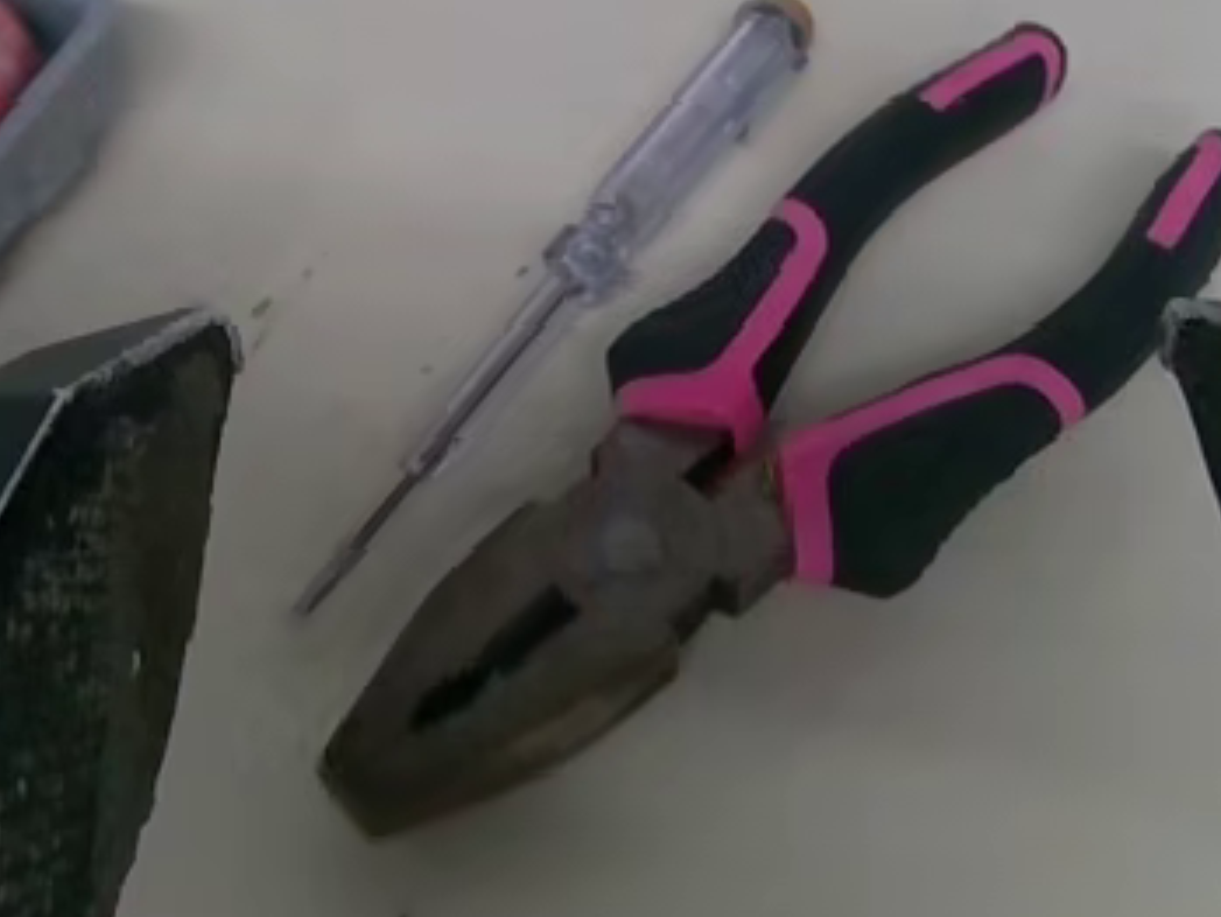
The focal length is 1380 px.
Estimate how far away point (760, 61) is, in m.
0.237
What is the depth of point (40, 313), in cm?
21.6
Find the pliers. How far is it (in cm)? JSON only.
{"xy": [572, 610], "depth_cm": 15.9}
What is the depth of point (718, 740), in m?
0.164
